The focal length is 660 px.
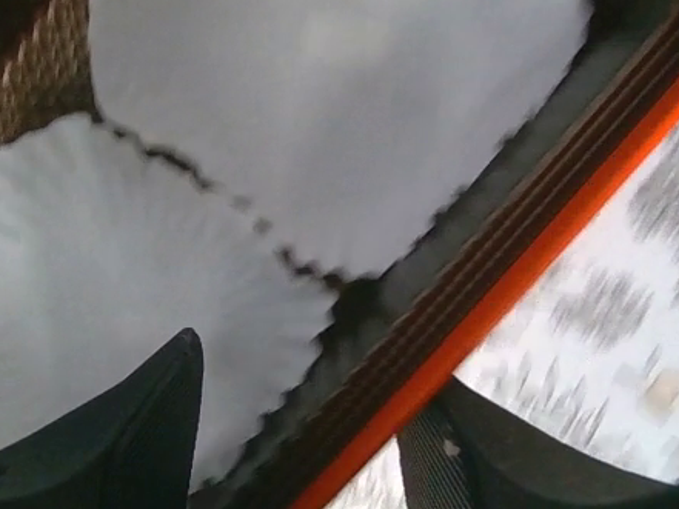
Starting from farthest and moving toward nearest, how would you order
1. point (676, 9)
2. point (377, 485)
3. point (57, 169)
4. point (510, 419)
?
point (377, 485) → point (57, 169) → point (676, 9) → point (510, 419)

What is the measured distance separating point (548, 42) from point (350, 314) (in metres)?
0.073

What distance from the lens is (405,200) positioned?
14.9 cm

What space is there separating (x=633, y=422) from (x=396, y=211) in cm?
8.2

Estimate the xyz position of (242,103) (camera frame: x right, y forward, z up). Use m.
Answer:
(-0.022, 0.145, 0.033)

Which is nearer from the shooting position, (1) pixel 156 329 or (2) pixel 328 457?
(2) pixel 328 457

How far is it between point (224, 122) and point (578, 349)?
10.1 cm

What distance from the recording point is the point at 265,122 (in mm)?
146

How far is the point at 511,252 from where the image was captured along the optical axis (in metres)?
0.122

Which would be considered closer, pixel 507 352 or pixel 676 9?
pixel 676 9

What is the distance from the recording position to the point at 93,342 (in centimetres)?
15.5

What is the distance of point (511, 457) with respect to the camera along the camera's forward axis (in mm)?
82

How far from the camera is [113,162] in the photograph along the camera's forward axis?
0.147 metres

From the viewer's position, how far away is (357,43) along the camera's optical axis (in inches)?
5.63

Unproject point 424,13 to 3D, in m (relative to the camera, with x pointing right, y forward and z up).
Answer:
(0.018, 0.141, 0.051)

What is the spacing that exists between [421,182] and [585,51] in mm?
43

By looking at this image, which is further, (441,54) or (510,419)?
(441,54)

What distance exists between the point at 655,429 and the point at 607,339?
28 millimetres

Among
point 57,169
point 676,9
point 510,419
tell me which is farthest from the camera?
point 57,169

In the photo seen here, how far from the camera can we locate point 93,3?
14.0 cm

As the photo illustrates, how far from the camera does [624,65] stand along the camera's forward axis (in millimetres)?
128

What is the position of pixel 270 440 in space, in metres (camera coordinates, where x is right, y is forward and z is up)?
(-0.016, 0.149, -0.042)

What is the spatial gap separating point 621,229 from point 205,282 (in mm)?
98
